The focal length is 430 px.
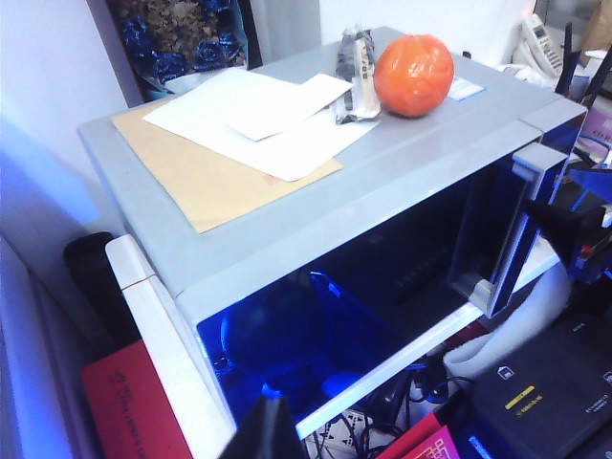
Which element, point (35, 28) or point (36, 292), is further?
point (36, 292)

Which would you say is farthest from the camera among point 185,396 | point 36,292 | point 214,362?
point 36,292

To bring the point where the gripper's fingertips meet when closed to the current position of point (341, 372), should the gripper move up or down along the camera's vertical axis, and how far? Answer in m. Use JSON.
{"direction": "down", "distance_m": 0.137}

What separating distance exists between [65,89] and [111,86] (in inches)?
2.87

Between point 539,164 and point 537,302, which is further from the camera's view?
point 537,302

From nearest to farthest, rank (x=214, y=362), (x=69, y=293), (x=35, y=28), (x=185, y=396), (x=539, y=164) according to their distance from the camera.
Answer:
(x=214, y=362)
(x=539, y=164)
(x=185, y=396)
(x=35, y=28)
(x=69, y=293)

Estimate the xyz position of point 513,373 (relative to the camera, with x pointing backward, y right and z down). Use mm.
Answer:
(-775, 353, 254)

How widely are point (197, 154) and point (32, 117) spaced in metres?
0.50

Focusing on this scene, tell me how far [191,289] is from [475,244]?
0.34 m

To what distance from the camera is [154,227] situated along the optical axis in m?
0.35

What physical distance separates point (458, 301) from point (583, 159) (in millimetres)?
349

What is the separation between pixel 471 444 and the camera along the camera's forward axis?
2.570 feet

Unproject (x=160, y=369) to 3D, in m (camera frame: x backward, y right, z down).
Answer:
(-0.564, -0.199, 0.180)

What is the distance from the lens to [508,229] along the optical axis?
45.5 centimetres

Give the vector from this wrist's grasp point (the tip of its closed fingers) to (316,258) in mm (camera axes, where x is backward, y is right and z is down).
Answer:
(-231, 11, -17)

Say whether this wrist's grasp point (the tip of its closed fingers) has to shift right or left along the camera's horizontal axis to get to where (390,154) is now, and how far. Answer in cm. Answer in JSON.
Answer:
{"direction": "right", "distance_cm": 8.1}

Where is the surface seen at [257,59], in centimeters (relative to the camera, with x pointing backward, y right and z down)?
(-72.4, -9.4, -28.4)

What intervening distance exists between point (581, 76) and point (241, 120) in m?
0.69

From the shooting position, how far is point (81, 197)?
86.4 cm

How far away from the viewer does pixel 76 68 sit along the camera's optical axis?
73.1cm

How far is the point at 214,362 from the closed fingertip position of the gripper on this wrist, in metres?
0.25

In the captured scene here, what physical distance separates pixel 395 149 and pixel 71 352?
2.503 ft

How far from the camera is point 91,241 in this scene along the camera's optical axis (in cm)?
89.6

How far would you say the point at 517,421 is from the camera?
28.13 inches

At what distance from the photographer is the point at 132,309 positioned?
636mm

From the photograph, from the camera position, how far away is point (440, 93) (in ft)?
1.37
